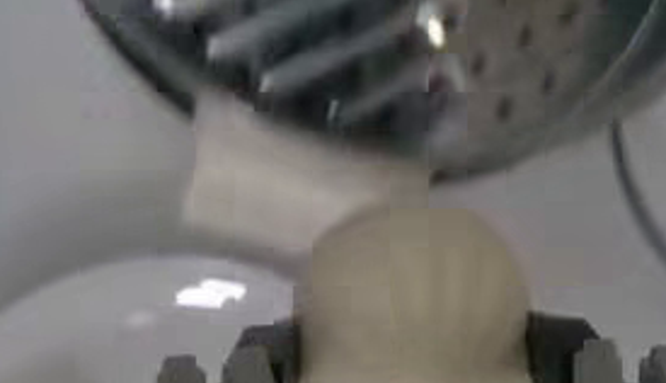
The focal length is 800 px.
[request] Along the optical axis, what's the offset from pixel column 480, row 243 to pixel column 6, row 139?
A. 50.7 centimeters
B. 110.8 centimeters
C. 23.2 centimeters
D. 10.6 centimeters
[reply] C
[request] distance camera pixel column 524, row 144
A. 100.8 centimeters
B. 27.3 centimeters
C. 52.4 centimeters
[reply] B
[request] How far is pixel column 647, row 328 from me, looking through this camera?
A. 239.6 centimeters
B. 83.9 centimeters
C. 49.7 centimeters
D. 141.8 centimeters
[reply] C
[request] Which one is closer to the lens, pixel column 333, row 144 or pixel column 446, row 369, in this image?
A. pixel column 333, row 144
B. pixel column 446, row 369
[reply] B
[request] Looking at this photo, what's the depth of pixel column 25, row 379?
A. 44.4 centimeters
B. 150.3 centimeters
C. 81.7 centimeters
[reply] A
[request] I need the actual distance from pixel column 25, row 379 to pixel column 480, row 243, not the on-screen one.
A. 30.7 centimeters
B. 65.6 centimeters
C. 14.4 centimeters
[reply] A
